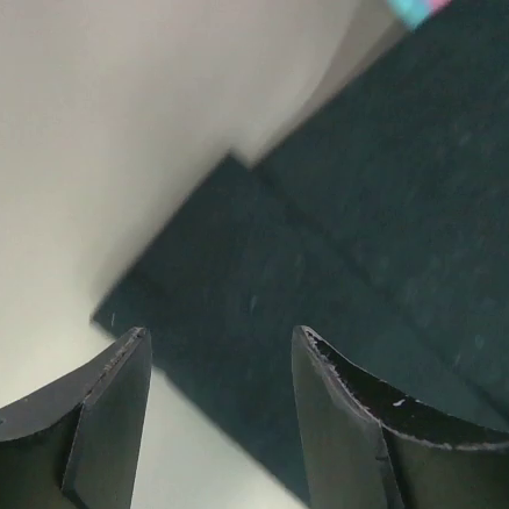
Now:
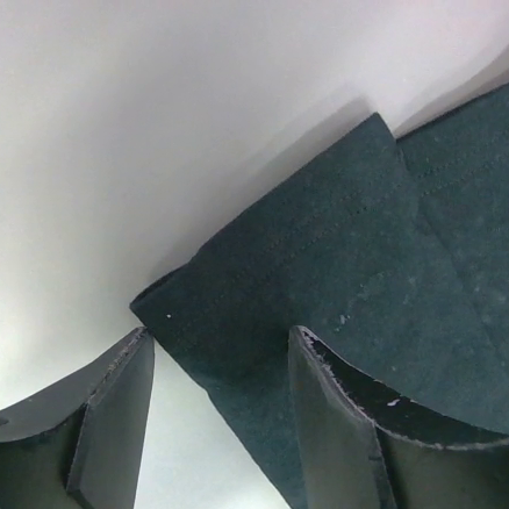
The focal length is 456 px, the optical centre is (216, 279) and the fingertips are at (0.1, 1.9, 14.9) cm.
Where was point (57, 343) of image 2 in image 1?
[36, 343]
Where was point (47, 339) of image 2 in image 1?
[26, 341]
